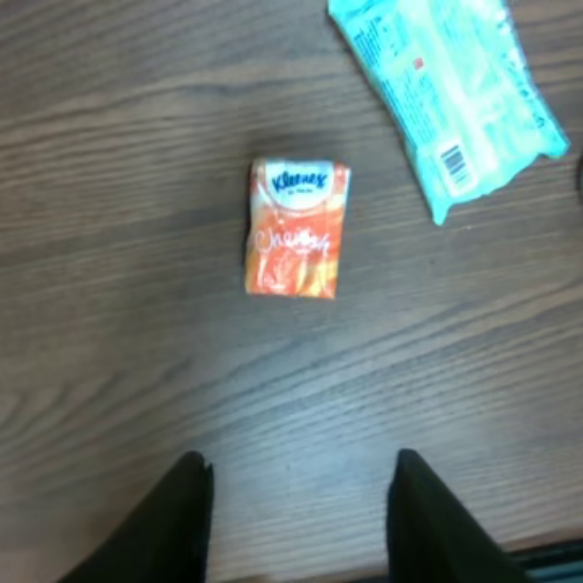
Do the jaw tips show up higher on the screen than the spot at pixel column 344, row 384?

No.

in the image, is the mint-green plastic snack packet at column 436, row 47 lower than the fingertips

No.

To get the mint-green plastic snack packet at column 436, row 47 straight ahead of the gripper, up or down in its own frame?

Up.

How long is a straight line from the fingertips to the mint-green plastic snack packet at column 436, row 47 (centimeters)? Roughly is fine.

Approximately 24 cm.

